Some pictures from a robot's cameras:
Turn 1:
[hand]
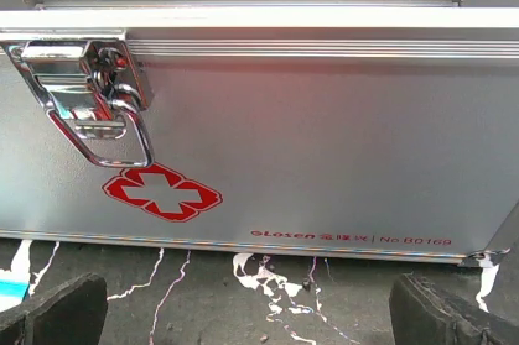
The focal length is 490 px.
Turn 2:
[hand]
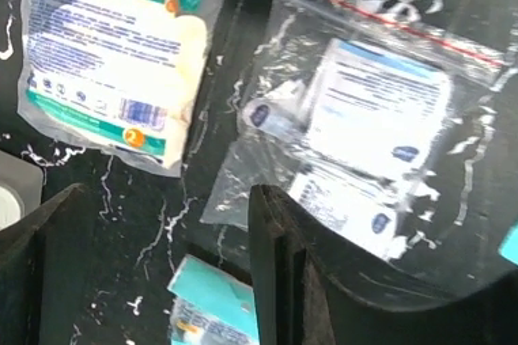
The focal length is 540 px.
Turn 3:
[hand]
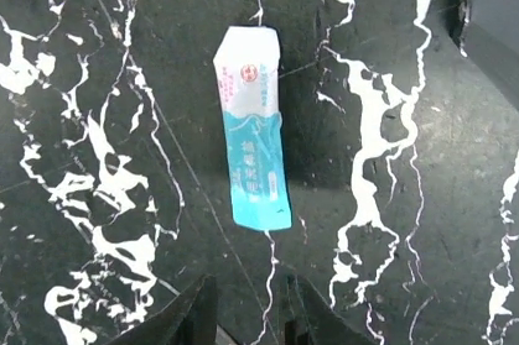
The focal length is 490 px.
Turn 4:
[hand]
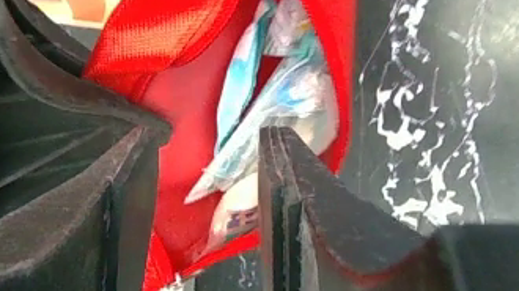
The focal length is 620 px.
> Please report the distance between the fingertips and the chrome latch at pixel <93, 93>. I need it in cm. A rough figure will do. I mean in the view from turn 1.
about 7 centimetres
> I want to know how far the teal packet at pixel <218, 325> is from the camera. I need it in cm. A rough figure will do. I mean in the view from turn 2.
about 29 centimetres
